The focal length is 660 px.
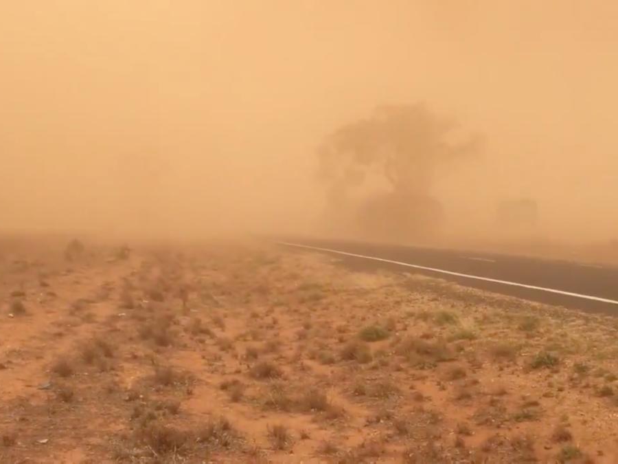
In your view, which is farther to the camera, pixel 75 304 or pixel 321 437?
pixel 75 304

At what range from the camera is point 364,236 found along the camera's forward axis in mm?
68925

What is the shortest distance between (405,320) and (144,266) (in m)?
17.4

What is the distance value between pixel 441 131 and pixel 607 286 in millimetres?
52484

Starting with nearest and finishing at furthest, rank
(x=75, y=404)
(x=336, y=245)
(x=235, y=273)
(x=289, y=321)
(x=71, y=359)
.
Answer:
(x=75, y=404) → (x=71, y=359) → (x=289, y=321) → (x=235, y=273) → (x=336, y=245)

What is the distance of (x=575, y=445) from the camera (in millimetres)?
8449

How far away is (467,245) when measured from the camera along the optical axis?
5043 cm

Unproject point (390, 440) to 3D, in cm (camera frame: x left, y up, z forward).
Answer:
(-116, -298, 950)

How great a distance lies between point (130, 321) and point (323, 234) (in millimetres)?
58726

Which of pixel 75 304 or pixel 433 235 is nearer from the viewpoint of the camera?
pixel 75 304

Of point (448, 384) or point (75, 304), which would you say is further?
point (75, 304)

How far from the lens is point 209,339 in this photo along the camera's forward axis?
16.5 metres

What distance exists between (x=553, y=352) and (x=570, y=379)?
53.8 inches

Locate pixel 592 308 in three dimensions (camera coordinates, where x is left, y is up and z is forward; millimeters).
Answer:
(-6652, -1790, 15823)

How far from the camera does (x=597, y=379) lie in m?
10.5

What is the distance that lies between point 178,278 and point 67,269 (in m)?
4.65

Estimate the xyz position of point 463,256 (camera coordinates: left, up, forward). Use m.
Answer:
(-7.76, -1.21, 33.64)

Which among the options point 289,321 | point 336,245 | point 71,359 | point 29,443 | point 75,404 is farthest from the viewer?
point 336,245

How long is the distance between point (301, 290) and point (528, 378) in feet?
41.7

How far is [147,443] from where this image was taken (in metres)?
9.18

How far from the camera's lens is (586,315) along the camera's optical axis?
14766 millimetres

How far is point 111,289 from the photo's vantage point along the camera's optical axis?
2330 centimetres

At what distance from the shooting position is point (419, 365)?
12999mm
